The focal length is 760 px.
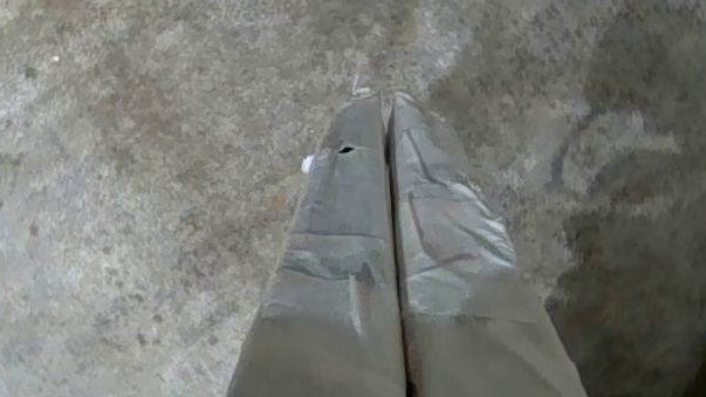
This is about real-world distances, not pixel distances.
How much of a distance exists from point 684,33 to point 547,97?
10.1 cm

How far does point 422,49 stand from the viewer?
519mm

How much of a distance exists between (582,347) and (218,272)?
27.0 cm

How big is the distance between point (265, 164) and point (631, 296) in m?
0.28

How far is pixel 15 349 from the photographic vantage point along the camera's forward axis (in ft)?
1.82

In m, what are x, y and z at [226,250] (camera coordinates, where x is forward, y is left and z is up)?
(0.544, 0.092, -0.036)

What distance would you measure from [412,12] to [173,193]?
0.21 m

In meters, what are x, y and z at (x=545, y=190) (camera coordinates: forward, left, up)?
(0.541, -0.134, 0.007)

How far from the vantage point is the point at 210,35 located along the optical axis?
513 millimetres

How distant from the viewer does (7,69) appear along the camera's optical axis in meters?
0.51

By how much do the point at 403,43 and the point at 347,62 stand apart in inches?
1.60

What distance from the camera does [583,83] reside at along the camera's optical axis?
52.6 centimetres

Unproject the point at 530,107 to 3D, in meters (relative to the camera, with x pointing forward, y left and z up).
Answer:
(0.529, -0.122, 0.064)

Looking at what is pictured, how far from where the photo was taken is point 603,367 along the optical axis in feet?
1.86

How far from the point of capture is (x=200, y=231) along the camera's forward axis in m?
0.54

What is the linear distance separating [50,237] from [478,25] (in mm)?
339

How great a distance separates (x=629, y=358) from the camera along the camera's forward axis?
568 mm

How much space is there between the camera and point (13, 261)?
0.54 meters
